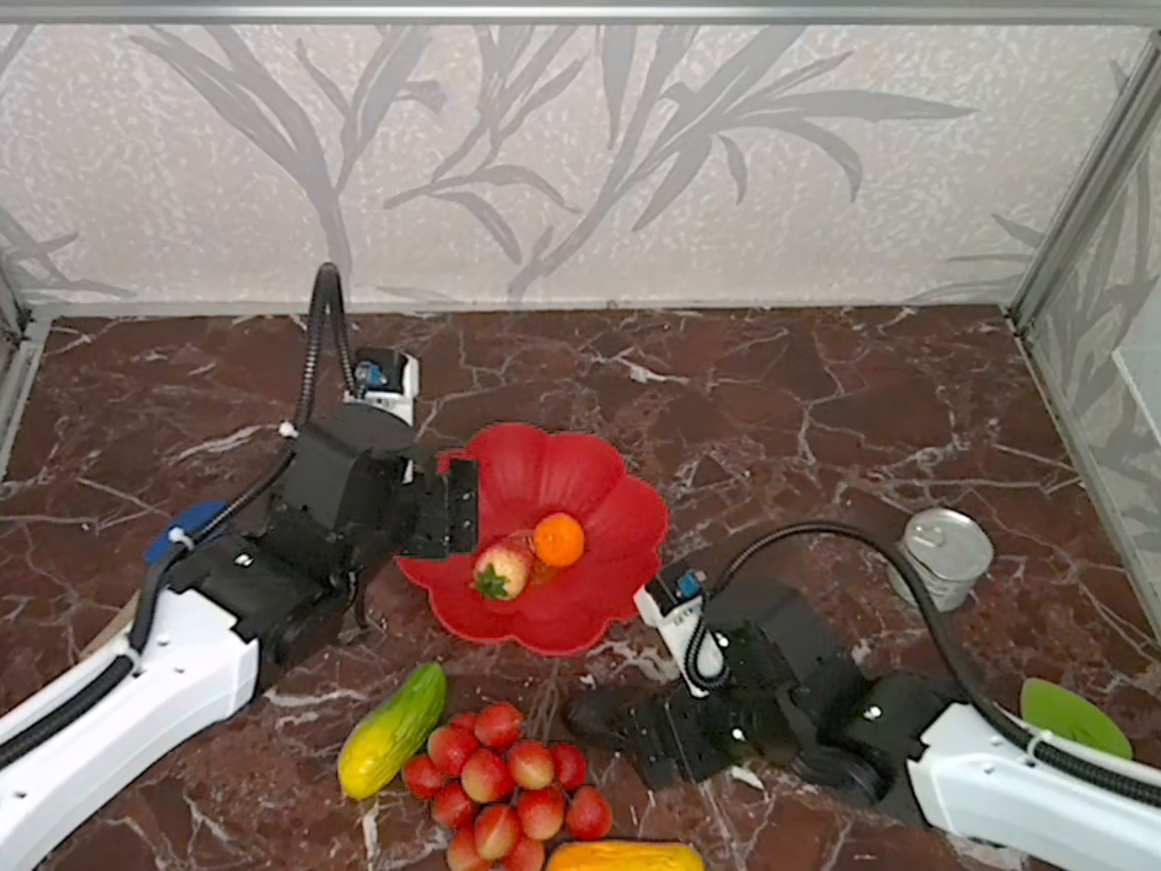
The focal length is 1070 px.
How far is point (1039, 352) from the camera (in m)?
1.265
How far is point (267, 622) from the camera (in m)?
0.563
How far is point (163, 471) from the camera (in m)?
1.094
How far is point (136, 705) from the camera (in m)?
0.508
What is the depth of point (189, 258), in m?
1.222
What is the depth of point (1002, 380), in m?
1.184
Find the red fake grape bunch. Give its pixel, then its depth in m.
(494, 797), 0.827 m
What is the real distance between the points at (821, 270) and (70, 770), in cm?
102.5
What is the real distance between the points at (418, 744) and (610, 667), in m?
0.190
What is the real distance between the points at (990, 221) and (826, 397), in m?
0.281
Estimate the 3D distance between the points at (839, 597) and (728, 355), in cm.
31.4
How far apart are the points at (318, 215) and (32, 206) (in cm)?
30.7
